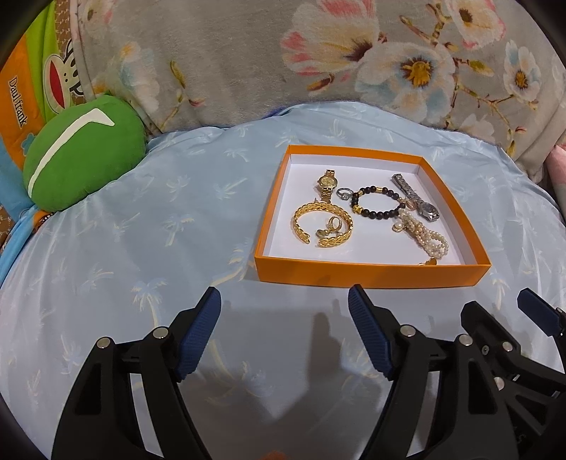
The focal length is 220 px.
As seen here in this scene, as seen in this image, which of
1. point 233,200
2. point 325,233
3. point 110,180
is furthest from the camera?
point 110,180

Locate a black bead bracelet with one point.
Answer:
(378, 205)

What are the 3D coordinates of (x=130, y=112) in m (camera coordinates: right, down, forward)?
(-0.368, -0.282, 0.369)

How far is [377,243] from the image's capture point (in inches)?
7.60

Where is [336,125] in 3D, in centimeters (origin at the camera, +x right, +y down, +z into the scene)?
(9.1, -17.6, 32.9)

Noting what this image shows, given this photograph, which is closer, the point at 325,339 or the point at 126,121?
the point at 325,339

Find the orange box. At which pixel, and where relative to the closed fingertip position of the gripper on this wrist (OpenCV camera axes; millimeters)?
(372, 274), offset (64, -3, 13)

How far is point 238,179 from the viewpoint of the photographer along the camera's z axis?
28.0 centimetres

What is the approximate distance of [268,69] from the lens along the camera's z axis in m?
0.328

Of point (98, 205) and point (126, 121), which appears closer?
point (98, 205)

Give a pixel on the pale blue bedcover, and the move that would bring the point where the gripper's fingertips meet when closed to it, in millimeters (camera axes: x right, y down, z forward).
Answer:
(142,227), offset (-170, -38, 93)

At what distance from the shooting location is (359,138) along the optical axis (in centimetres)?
31.2

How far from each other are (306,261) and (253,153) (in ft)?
0.774

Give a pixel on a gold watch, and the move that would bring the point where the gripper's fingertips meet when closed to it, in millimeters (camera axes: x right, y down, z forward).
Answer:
(327,182), offset (52, -91, 121)

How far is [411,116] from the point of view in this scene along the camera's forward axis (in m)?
0.353

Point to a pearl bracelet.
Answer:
(425, 236)

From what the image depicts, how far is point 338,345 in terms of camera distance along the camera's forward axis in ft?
0.412

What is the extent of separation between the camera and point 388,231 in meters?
0.204

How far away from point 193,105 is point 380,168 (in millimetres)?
391

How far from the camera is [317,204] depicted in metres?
0.229

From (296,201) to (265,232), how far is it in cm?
8.1

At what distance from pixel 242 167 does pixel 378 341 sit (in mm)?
280

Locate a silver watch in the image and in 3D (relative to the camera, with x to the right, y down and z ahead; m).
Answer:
(417, 202), at (0.164, -0.034, 0.227)
